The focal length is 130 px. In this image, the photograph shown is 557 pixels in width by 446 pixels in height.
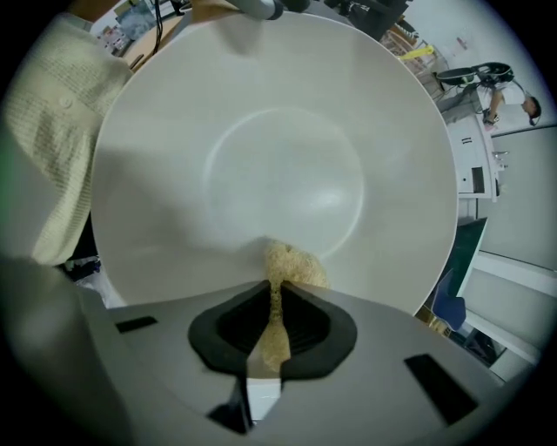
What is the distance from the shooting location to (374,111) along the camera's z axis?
0.459ft

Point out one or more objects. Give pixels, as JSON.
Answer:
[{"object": "yellow sponge", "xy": [293, 265]}]

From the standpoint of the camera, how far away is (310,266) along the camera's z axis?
0.374 ft

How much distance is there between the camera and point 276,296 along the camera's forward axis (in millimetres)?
97
